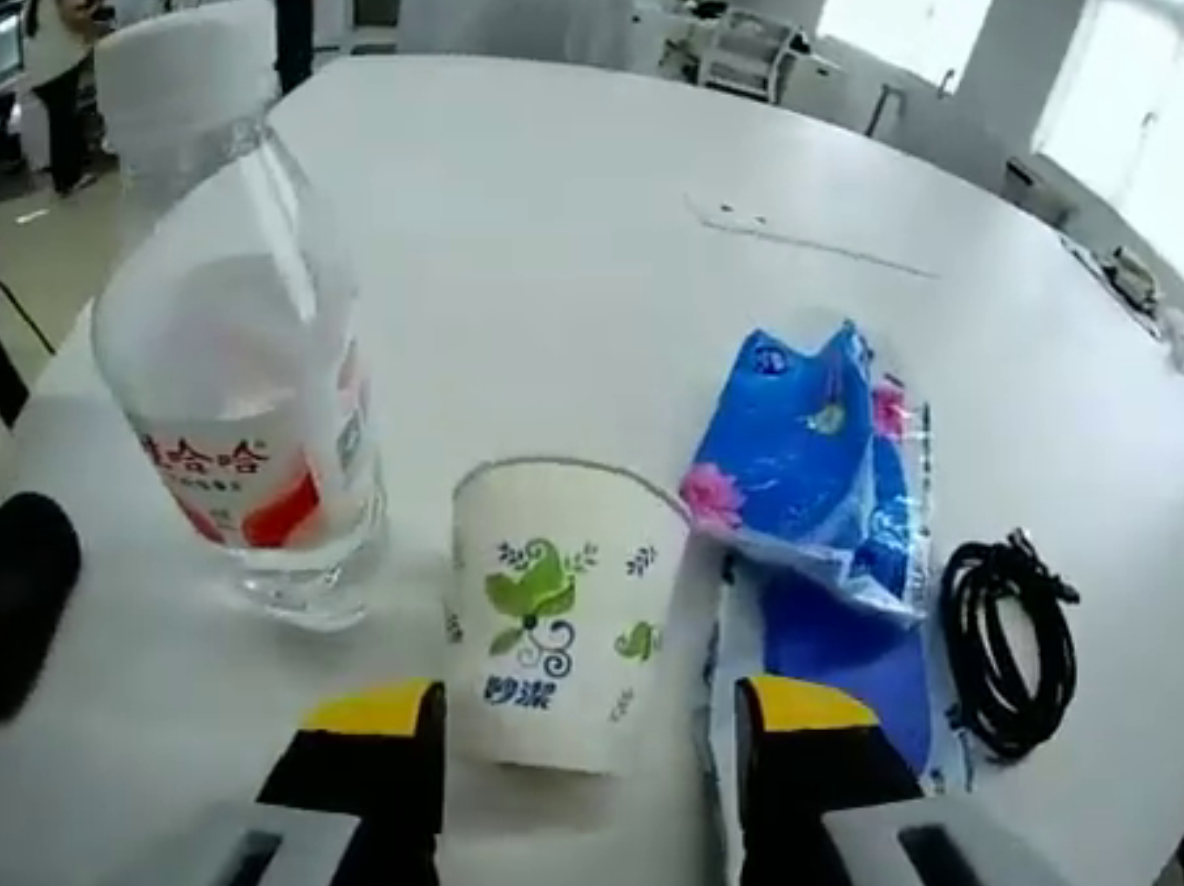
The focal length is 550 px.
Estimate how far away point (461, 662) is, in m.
0.13
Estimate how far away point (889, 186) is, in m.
0.67
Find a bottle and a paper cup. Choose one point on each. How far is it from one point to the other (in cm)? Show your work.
Bottle: pixel (223, 314), depth ≈ 7.5 cm
Paper cup: pixel (565, 544), depth ≈ 13.5 cm
Difference in the image plane ≈ 7.1 cm
Depth difference = 13.5 − 7.5 = 6.0 cm
Distance = √(difference in the image plane² + depth difference²) = √(7.1² + 6.0²) = 9.3 cm
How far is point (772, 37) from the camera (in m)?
2.53
